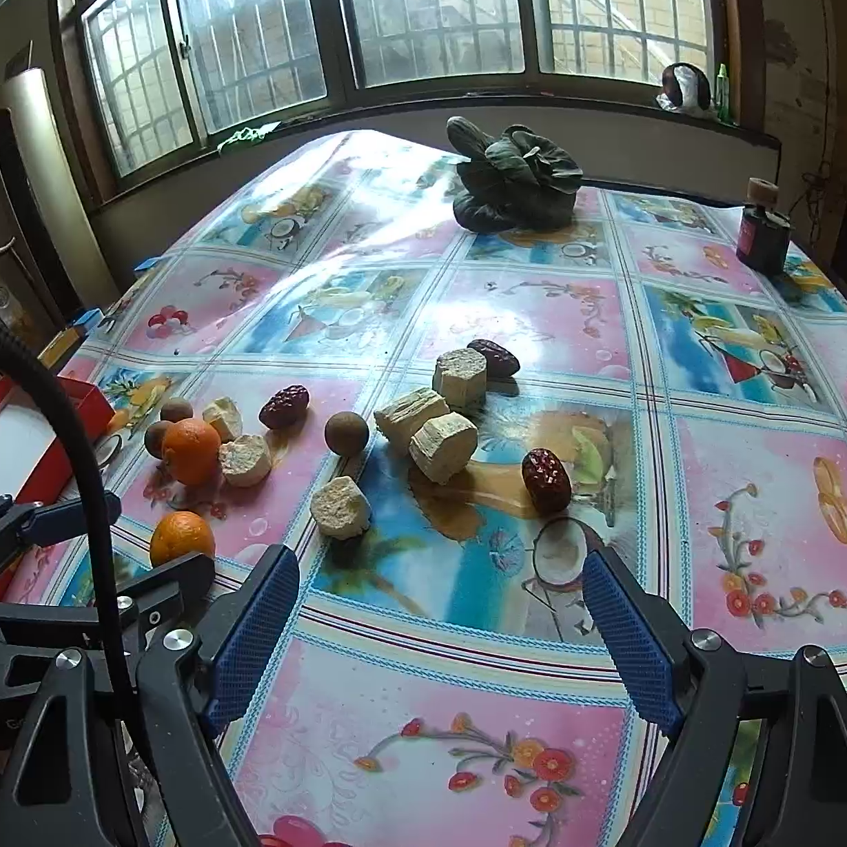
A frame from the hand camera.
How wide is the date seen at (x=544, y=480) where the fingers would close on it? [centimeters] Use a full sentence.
The real width of the date seen at (x=544, y=480) is roughly 2 cm.
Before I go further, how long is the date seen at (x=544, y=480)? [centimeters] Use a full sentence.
The overall length of the date seen at (x=544, y=480) works out to 3 cm.
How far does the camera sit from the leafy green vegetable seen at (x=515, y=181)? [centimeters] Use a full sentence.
Looking through the camera, the leafy green vegetable seen at (x=515, y=181) is about 36 cm away.
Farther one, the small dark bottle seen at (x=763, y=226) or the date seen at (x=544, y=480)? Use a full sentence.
Checking the small dark bottle seen at (x=763, y=226) against the date seen at (x=544, y=480), the farther from the camera turns out to be the small dark bottle.
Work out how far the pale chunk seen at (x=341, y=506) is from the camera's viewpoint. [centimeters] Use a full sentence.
Measured from the camera, the pale chunk seen at (x=341, y=506) is 17 cm away.
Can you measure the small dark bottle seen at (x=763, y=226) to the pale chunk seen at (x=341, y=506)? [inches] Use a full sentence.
Measured in 3D, the distance from the small dark bottle seen at (x=763, y=226) to the pale chunk seen at (x=341, y=506) is 17 in.
